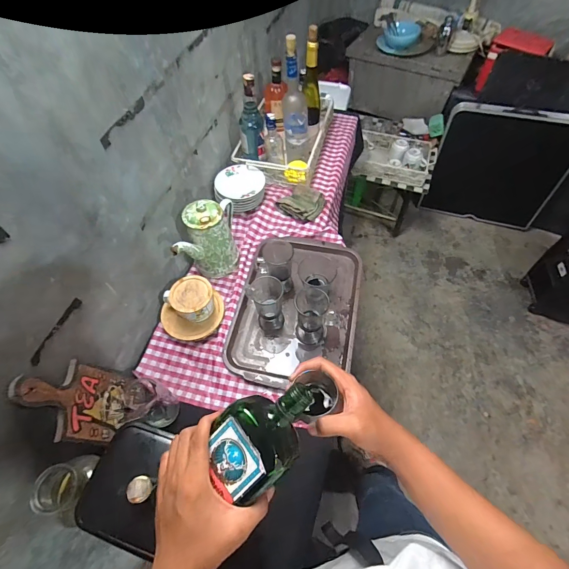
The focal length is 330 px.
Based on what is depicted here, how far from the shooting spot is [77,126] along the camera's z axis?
0.519 m

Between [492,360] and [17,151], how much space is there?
71.24 inches

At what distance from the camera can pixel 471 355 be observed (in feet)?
5.086

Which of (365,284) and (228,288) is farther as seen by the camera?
(365,284)

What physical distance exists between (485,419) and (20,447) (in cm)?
159.5

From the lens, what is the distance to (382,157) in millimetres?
1704

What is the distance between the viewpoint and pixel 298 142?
1.046 metres

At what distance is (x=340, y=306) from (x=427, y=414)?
893mm

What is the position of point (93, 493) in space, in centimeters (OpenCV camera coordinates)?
(-25.4, 27.7, 43.1)

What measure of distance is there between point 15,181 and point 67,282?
184 mm

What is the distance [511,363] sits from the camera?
151.7 cm

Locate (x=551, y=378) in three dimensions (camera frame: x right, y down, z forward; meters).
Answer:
(1.232, 0.434, 1.503)

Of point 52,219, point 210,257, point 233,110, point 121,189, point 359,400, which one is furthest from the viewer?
point 233,110

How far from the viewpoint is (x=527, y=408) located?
143.0cm

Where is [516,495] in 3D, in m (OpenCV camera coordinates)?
(0.879, 0.799, 1.234)

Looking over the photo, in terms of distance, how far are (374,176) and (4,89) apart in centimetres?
146.4

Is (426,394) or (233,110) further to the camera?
(426,394)

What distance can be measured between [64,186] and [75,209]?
4.3 cm

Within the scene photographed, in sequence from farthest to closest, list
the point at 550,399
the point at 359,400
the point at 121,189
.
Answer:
the point at 550,399 → the point at 121,189 → the point at 359,400

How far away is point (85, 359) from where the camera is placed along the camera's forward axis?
0.643 metres

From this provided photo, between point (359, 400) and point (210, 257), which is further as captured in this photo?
point (210, 257)

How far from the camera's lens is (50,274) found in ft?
1.743

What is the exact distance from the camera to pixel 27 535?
0.589 metres
